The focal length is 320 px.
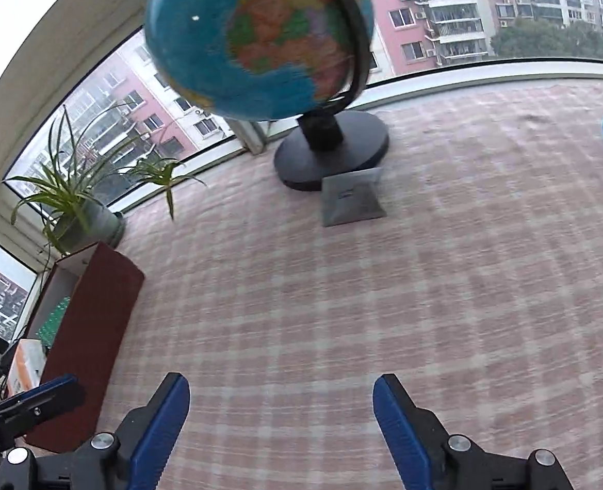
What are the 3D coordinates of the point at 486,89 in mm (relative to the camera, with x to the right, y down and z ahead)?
(307, -270, 419)

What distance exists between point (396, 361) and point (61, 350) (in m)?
0.39

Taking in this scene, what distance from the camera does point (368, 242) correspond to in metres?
0.33

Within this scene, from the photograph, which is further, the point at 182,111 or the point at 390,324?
the point at 182,111

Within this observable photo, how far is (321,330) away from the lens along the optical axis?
0.28 m

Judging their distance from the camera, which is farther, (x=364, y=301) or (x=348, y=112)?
(x=348, y=112)

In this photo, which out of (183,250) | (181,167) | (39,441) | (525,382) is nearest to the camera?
(525,382)

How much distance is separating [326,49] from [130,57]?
40.1 cm

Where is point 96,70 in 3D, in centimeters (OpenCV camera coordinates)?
(-35.9, -34.0, 43.1)

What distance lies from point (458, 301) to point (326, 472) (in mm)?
178

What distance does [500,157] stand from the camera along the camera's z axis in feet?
1.07

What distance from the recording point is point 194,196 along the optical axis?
55.3cm

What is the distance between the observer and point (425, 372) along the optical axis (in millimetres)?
223

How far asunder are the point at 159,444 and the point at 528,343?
25.8 centimetres

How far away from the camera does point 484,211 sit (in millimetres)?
291

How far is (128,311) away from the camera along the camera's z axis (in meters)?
0.42

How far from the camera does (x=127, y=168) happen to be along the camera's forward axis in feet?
1.98

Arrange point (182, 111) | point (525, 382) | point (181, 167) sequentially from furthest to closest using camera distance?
point (181, 167), point (182, 111), point (525, 382)

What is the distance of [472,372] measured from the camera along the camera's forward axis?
0.676ft

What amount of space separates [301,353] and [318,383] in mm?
35

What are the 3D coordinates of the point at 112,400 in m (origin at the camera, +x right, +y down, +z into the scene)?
(-0.254, 0.201, 0.335)

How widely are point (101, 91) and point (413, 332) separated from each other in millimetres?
635

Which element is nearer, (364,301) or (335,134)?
(364,301)
